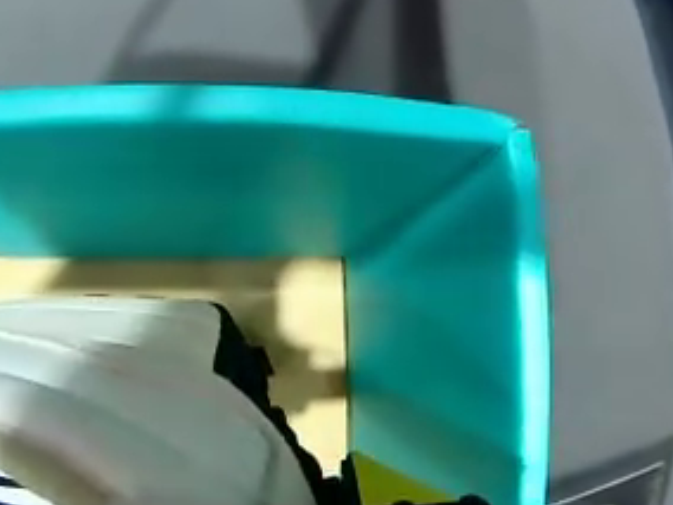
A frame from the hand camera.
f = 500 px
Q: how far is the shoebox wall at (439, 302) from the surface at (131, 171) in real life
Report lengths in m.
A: about 0.096 m
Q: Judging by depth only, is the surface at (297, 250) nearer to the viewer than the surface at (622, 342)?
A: yes
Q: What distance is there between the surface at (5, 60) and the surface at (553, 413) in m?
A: about 0.370 m
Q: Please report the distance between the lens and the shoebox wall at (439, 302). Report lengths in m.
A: about 0.150 m
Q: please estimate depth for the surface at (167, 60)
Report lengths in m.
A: about 0.233 m
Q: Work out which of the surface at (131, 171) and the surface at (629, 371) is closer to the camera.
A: the surface at (131, 171)
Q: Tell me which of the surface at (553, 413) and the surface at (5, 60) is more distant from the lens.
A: the surface at (553, 413)
